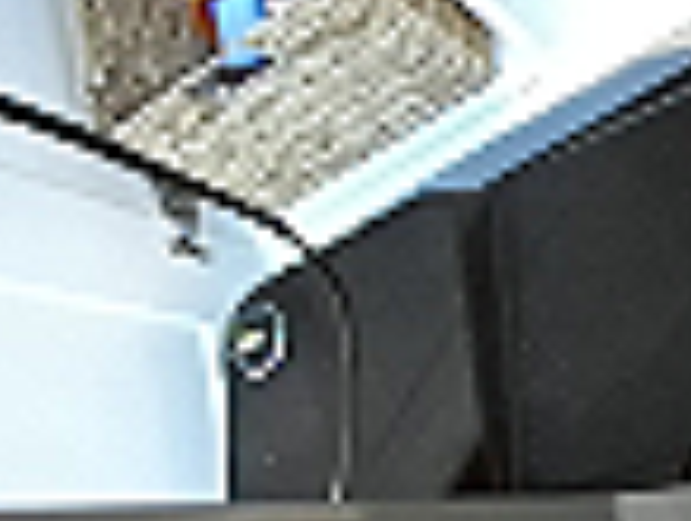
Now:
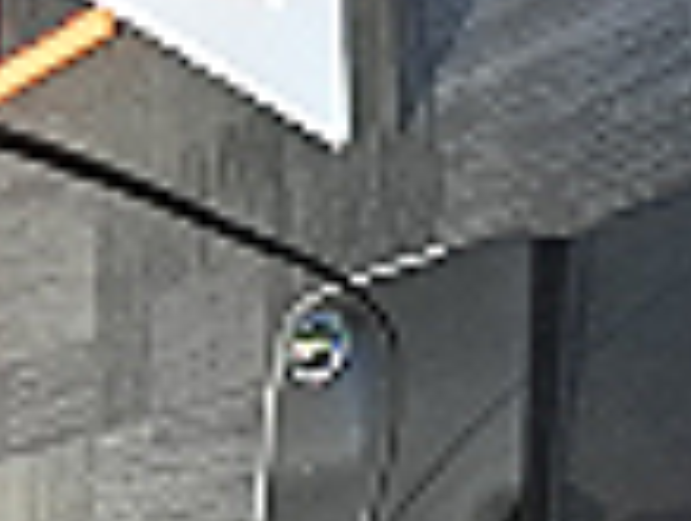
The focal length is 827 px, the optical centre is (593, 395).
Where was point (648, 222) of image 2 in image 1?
[566, 157]
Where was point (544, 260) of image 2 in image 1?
[468, 214]
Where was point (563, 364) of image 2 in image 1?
[501, 308]
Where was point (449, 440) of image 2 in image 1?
[402, 399]
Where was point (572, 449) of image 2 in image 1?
[523, 386]
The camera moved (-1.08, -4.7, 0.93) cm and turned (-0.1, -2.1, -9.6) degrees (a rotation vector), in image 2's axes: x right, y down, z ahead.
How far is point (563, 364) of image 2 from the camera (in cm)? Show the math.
In image 1: (501, 308)
Lens distortion: small
Without the rotation = (501, 308) rotated by (0.1, 2.1, 9.6) degrees = (547, 295)
Shift in y = 295 - 364 = -69 px
Pixels from centre = 295 - 395 = -100 px
Depth = (focal length * move down - pixels from centre * move ahead) / shift = (827 * (-4.7) - (-100) * 0.93) / (-69) = (-3886.9 - (-93)) / (-69) = -3793.9 / (-69) = 55.0 cm
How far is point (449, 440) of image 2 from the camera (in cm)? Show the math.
In image 1: (402, 399)
Lens distortion: small
Without the rotation = (402, 399) rotated by (0.1, 2.1, 9.6) degrees = (436, 368)
Shift in y = 368 - 440 = -72 px
Pixels from centre = 368 - 395 = -27 px
Depth = (focal length * move down - pixels from centre * move ahead) / shift = (827 * (-4.7) - (-27) * 0.93) / (-72) = (-3886.9 - (-25.11)) / (-72) = -3861.79 / (-72) = 53.6 cm
